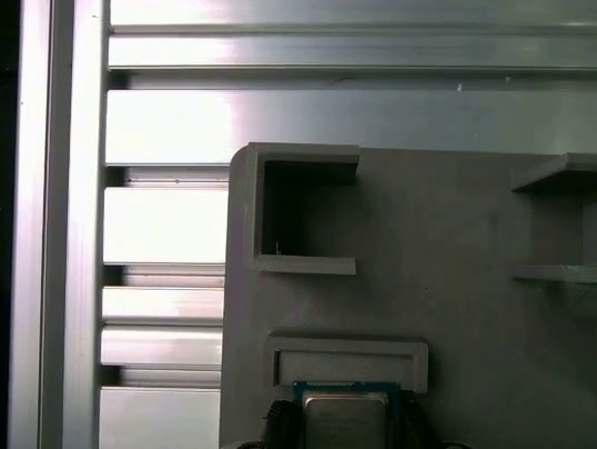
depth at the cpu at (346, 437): 14.6 cm
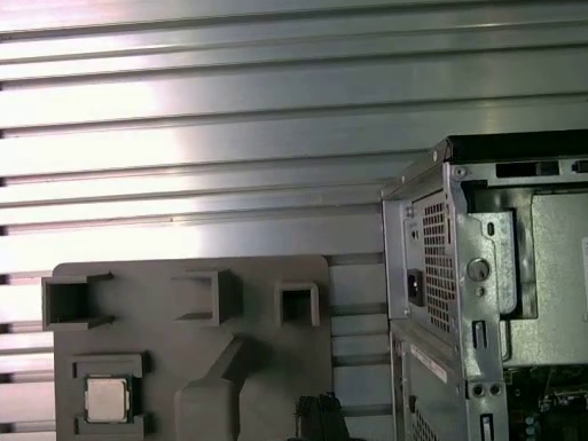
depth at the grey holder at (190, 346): 35.1 cm
